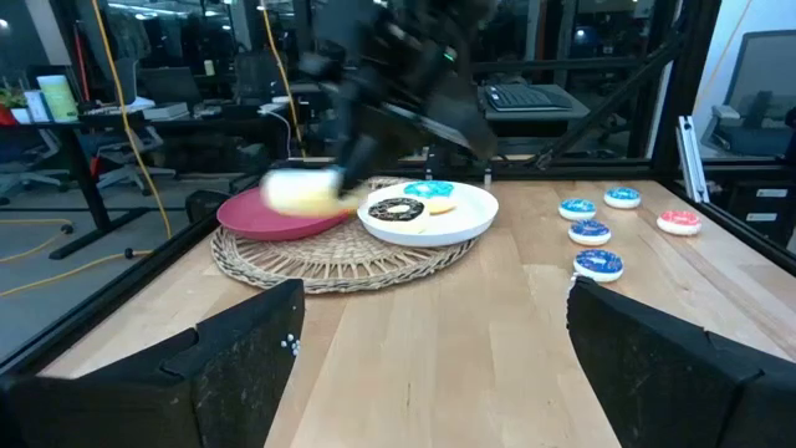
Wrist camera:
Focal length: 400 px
Does the extended centerline of the gripper come within 5 centimeters of the dark chocolate donut? True or false?
false
how far is the white plate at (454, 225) off the gripper centerline, left or right? [centimeters] No need to be exact.
right by 6
How far forward is the dark chocolate donut, measured from the fingertips along where the gripper points? [centimeters] No need to be exact. Leave out the unit.
41
How far forward until the jaws are level with the white plate? [centimeters] No need to be exact. Leave out the unit.
38
